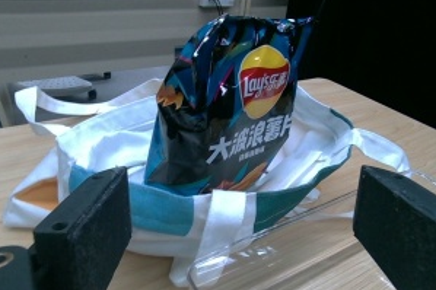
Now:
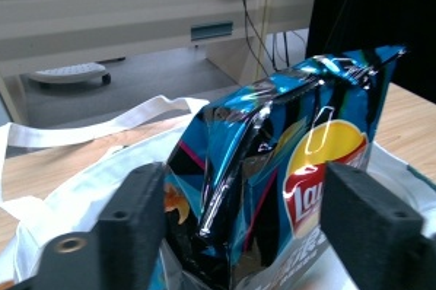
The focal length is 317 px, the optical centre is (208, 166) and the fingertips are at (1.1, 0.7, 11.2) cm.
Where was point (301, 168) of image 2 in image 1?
[248, 67]
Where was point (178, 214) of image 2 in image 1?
[175, 105]
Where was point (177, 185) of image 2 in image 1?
[175, 84]
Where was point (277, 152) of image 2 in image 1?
[233, 51]
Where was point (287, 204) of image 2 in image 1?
[240, 86]
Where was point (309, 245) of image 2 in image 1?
[258, 136]
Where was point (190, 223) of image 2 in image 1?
[184, 105]
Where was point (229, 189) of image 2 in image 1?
[202, 57]
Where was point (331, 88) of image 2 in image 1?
[265, 27]
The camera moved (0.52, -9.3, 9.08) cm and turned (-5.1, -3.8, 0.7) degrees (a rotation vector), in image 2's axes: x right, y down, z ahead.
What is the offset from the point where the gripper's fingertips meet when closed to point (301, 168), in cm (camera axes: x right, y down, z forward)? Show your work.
Match in image 1: (248, 67)
Lens distortion: small
Corrected for the turn = (248, 67) rotated by (5.1, 3.8, -0.7) degrees = (270, 33)
Shift in y = 33 - 168 = -135 px
Pixels from centre = 33 - 166 = -133 px
Depth = (focal length * move down - pixels from centre * move ahead) / shift = (317 * (-9.3) - (-133) * 9.08) / (-135) = (-2948.1 - (-1207.64)) / (-135) = -1740.46 / (-135) = 12.9 cm
Right of the camera = (x - centre x) * depth / focal length = (301 - 208) * 12.9 / 317 = 3.8 cm
Down from the camera = (y - centre y) * depth / focal length = (168 - 166) * 12.9 / 317 = 0.1 cm
From the fingertips = (right, down, depth) - fingertips = (3.8, 0.1, 12.9) - (1.1, 0.7, 11.2) = (2.7, -0.6, 1.7) cm
Would the fingertips close on that exact spot? no
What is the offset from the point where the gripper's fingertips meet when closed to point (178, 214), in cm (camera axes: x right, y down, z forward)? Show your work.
Match in image 1: (175, 105)
Lens distortion: small
Corrected for the turn = (175, 105) rotated by (5.1, 3.8, -0.7) degrees = (195, 76)
Shift in y = 76 - 214 = -138 px
Pixels from centre = 76 - 166 = -90 px
Depth = (focal length * move down - pixels from centre * move ahead) / shift = (317 * (-9.3) - (-90) * 9.08) / (-138) = (-2948.1 - (-817.2)) / (-138) = -2130.9 / (-138) = 15.4 cm
Right of the camera = (x - centre x) * depth / focal length = (178 - 208) * 15.4 / 317 = -1.5 cm
Down from the camera = (y - centre y) * depth / focal length = (214 - 166) * 15.4 / 317 = 2.3 cm
From the fingertips = (right, down, depth) - fingertips = (-1.5, 2.3, 15.4) - (1.1, 0.7, 11.2) = (-2.6, 1.6, 4.2) cm
Would the fingertips close on that exact spot? no
